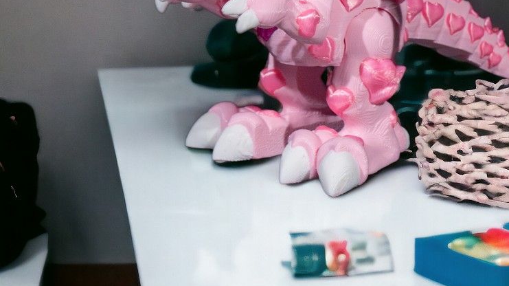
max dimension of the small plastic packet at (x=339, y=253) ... 50 millimeters.
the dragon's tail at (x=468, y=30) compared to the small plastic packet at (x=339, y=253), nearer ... The small plastic packet.
